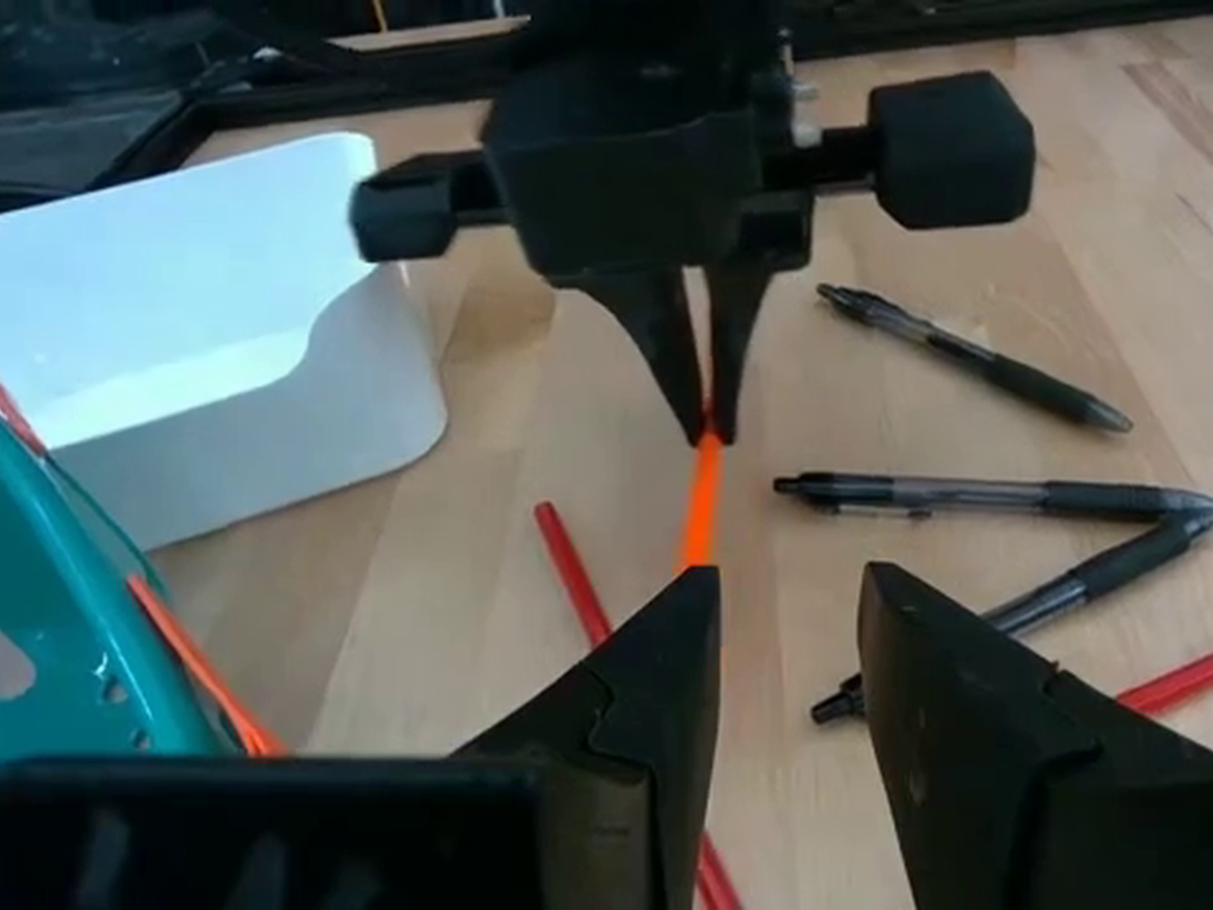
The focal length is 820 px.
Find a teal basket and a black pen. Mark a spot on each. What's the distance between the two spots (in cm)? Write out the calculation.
Teal basket: at (41, 666), depth ≈ 26.2 cm
Black pen: at (868, 307), depth ≈ 34.8 cm
Difference across the image ≈ 31.2 cm
Depth difference = 34.8 - 26.2 = 8.6 cm
Distance = √(difference across the image² + depth difference²) = √(31.2² + 8.6²) = 32.4 cm
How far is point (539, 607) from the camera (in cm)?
26.4
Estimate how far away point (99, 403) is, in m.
0.366
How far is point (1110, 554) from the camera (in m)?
0.245
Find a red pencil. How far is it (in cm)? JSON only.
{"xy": [564, 559], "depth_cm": 27.3}
